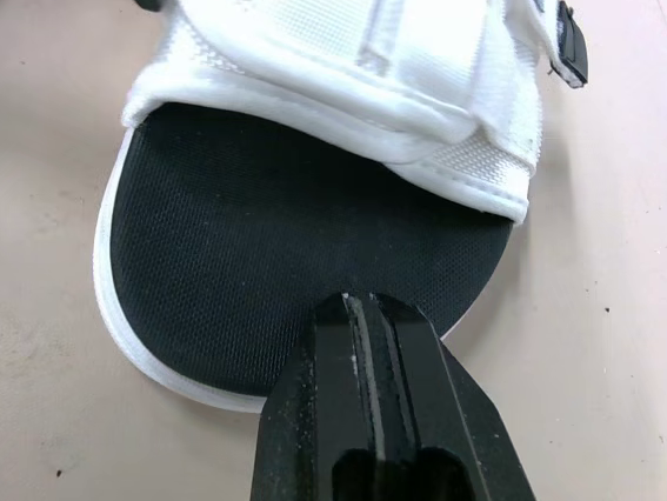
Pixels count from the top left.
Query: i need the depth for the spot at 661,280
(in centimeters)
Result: 18.4 cm
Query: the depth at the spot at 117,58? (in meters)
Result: 0.122 m
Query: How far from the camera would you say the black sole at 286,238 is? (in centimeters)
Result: 9.8 cm
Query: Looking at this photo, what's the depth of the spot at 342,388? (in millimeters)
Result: 62 mm
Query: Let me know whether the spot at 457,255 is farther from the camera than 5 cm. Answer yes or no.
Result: yes
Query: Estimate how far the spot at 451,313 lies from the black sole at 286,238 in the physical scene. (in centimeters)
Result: 4.5 cm
